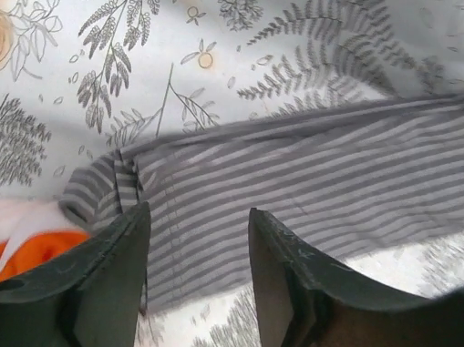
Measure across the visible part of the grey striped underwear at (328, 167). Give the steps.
Real size ~ 9.0 cm
Opposite edges: (316, 111), (348, 257)
Apparent size = sqrt((348 - 316)**2 + (257 - 111)**2) = 149 px
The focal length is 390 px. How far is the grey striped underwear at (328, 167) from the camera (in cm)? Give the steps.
Distance = focal length * real size / apparent size = 390 * 9.0 / 149 = 23.6 cm
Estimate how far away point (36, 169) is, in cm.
22.1
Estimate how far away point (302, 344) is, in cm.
6.9
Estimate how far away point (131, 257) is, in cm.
11.1
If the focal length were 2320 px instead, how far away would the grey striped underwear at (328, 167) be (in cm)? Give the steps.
Distance = focal length * real size / apparent size = 2320 * 9.0 / 149 = 140.1 cm
